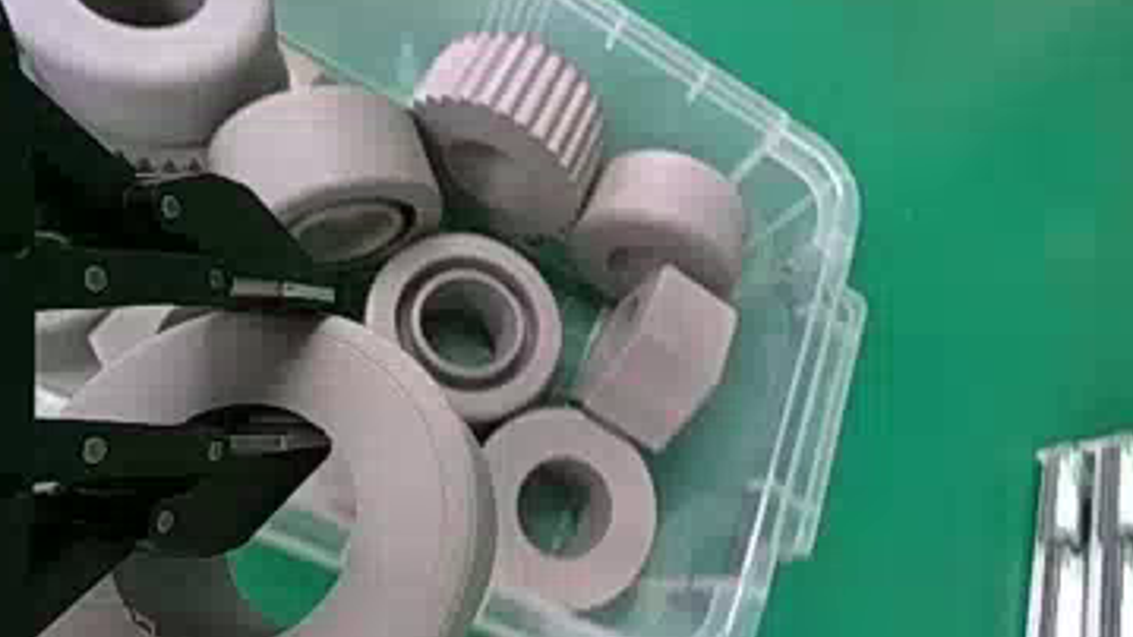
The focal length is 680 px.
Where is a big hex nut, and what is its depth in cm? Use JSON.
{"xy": [651, 373], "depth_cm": 34.3}
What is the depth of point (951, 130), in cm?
62.9
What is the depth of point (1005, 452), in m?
0.534
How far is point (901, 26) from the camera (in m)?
0.649
